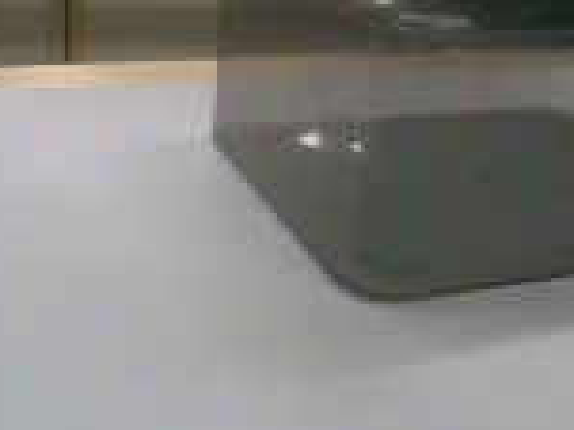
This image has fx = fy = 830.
- What's the depth of point (24, 329) in this frame? In centimetres, please. Answer in JSON.
- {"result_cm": 25.3}
- What is the distance between the camera and the box at pixel (545, 81)? In centimetres, please. Answer in JSON.
- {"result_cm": 26.9}
- Say which is more distant from the camera: point (241, 39) or point (556, 157). Answer in JSON.
- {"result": "point (241, 39)"}
